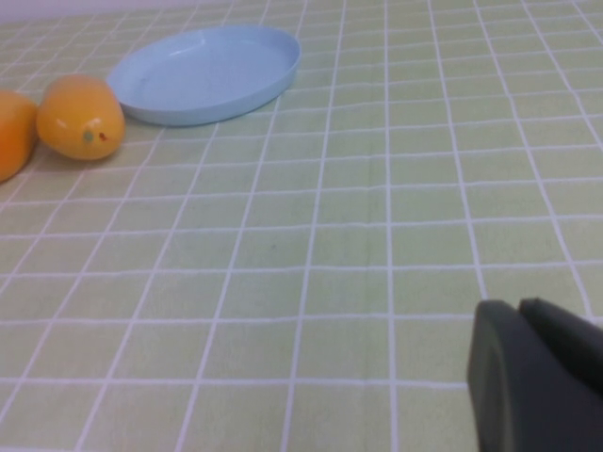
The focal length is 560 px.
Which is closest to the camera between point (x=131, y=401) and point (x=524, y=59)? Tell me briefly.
Should be point (x=131, y=401).
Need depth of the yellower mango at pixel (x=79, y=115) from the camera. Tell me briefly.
Depth: 16.7 inches.
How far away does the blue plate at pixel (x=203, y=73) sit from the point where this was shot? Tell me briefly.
21.9 inches from the camera.
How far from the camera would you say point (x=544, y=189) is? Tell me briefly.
Somewhere near 14.3 inches.
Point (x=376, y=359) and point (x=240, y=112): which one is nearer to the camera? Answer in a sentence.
Point (x=376, y=359) is in front.
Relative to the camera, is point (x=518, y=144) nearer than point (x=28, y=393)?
No
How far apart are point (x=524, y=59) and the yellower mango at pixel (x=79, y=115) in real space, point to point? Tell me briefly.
About 14.9 inches.
